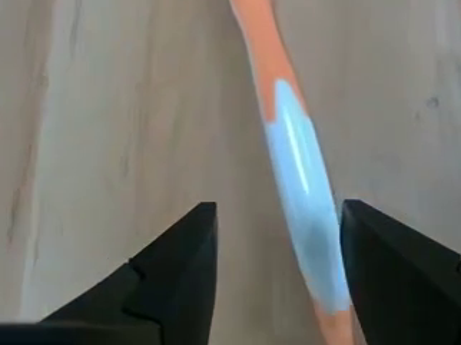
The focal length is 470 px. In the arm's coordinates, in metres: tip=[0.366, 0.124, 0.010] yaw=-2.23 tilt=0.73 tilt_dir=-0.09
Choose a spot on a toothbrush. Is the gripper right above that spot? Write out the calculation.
Toothbrush: at (301, 179)
Going straight down, the gripper lands at: (300, 226)
Gap right in the picture ≈ 0.000 m
Gap up in the picture ≈ 0.011 m
Picture right, in the arm's axes = (cos(yaw), sin(yaw)) = (cos(-2.23), sin(-2.23)) = (-0.612, -0.790)
Picture up, in the arm's axes = (-sin(yaw), cos(yaw)) = (0.790, -0.612)
Move = gap right · picture right + gap up · picture up = 0.000 · (-0.612, -0.790) + 0.011 · (0.790, -0.612) = (0.009, -0.007) m
New position = tip + move = (0.366, 0.124) + (0.009, -0.007) = (0.375, 0.117) m
Distance to move = √(0.009² + (-0.007)²) = 0.011 m
Lined up (within 0.02 m)? 0.011 < 0.02, so yes
